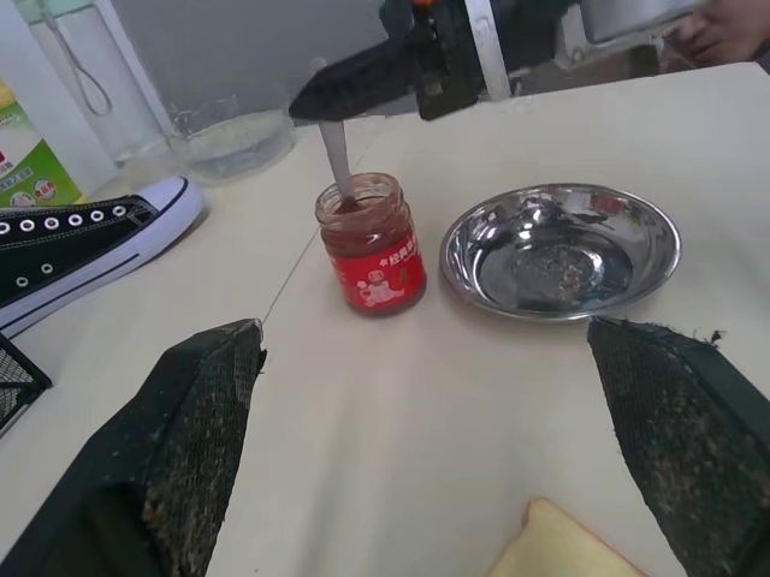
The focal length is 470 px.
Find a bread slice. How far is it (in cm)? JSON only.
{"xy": [555, 546], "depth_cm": 17.7}
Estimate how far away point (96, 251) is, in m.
0.44
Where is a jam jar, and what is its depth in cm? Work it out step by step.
Pixel: (367, 227)
Edge pixels: (350, 182), (399, 311)
Apparent span = sqrt((399 - 350)^2 + (311 - 182)^2) = 138 px
Actual span ≈ 8.9 cm
Distance from the camera = focal length * actual span / apparent span = 470 * 8.9 / 138 = 30.3 cm
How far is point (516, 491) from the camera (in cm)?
20.9
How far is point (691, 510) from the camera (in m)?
0.07
